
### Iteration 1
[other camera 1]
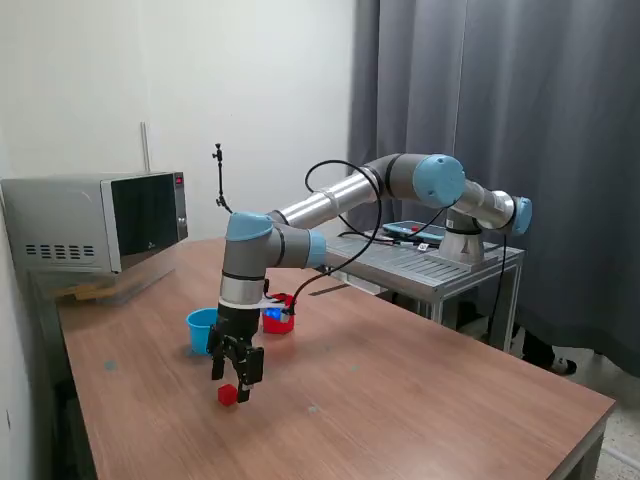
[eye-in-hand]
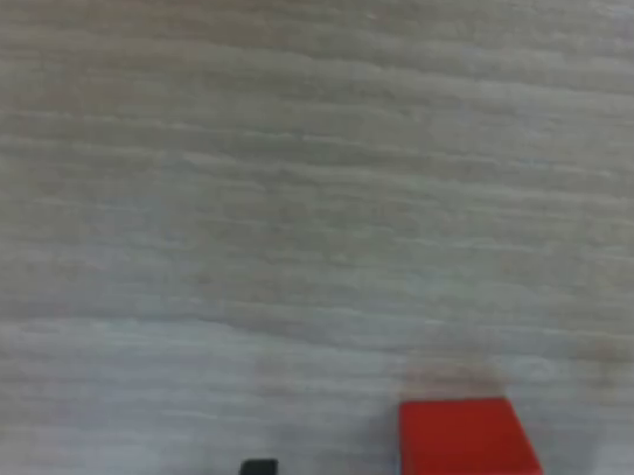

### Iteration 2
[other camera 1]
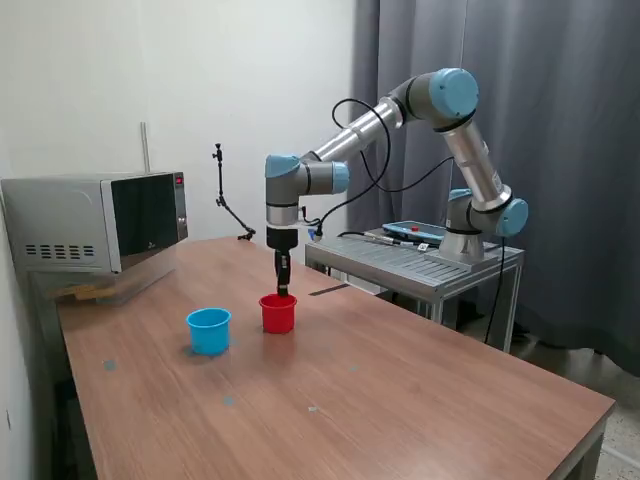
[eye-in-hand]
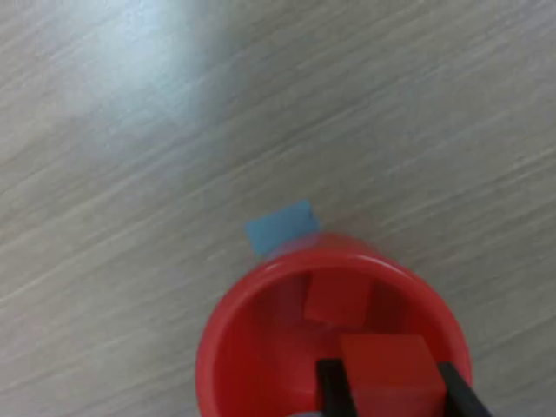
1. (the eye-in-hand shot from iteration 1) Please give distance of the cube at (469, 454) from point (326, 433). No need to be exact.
The actual distance between the cube at (469, 454) and point (326, 433) is close to 4 centimetres.
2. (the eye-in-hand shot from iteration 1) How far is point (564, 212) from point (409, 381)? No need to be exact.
The straight-line distance between point (564, 212) and point (409, 381) is 5 centimetres.
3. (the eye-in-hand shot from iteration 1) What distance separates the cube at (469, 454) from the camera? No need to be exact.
From the lens, the cube at (469, 454) is about 15 centimetres away.
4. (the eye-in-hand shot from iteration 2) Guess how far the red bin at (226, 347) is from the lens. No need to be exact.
The red bin at (226, 347) is at a depth of 20 centimetres.
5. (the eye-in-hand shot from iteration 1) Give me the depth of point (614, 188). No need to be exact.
Point (614, 188) has a depth from the camera of 15 centimetres.
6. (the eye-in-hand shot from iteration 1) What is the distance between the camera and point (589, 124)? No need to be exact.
The camera is separated from point (589, 124) by 14 centimetres.
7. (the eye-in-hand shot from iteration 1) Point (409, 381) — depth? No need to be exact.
The camera is separated from point (409, 381) by 16 centimetres.
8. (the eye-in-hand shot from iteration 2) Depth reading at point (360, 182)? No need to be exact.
The camera is separated from point (360, 182) by 25 centimetres.
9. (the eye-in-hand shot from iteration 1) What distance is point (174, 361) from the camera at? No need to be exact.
Along the camera's viewing axis, point (174, 361) is 16 centimetres out.
